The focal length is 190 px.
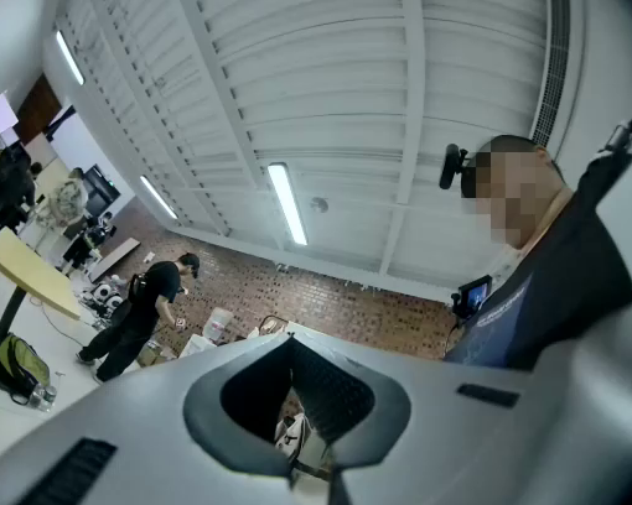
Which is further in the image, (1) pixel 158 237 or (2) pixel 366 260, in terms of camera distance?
(1) pixel 158 237

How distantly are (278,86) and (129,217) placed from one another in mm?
8210

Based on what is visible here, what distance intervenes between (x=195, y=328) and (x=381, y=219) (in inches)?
129.79

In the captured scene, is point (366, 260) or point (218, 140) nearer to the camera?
point (218, 140)

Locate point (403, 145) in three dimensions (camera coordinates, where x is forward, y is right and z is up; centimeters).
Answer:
(152.2, 82.9, 96.4)

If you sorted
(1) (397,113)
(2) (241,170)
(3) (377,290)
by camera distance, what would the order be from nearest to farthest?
1. (1) (397,113)
2. (2) (241,170)
3. (3) (377,290)

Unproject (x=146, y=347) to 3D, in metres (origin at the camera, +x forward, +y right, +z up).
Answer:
(1.901, -2.352, -1.432)

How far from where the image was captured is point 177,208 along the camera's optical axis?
4.008m

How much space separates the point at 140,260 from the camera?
147.52 inches

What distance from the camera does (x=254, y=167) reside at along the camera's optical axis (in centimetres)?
215.0

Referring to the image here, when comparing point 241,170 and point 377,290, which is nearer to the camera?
point 241,170

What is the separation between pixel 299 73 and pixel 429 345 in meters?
3.330

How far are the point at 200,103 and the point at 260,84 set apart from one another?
92.5 centimetres

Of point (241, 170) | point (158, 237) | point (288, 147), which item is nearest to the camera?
point (288, 147)

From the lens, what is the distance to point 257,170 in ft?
7.222

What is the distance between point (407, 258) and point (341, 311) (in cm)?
121.1

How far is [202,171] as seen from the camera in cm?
262.6

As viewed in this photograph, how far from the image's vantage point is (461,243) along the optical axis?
6.878 ft

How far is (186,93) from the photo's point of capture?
4.908 ft

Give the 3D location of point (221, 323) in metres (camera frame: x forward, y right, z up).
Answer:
(2.466, -1.366, -1.079)

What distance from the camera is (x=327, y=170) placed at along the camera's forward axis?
6.566 ft

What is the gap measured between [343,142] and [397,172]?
0.615 meters

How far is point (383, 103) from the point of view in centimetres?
127.6
